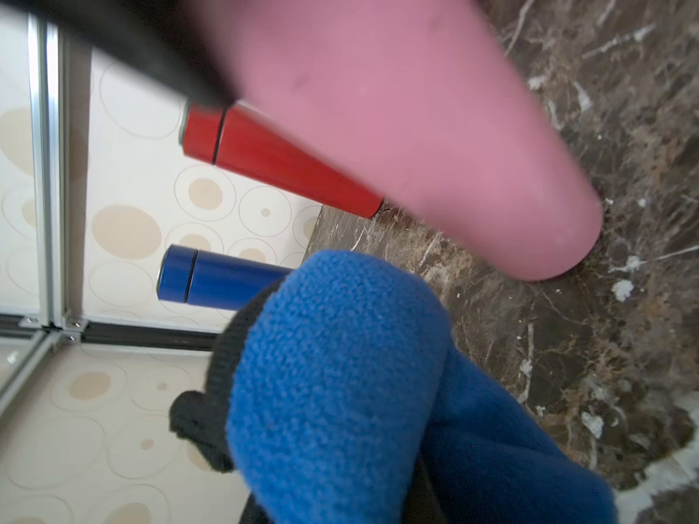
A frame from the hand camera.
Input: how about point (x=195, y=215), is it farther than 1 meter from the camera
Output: no
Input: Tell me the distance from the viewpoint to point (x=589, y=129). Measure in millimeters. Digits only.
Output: 163
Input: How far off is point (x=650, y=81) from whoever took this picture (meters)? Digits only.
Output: 0.141
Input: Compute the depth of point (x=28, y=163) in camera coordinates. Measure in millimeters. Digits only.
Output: 486
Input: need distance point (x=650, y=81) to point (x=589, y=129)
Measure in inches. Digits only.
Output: 1.2
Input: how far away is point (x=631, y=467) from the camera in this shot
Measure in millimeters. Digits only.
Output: 122
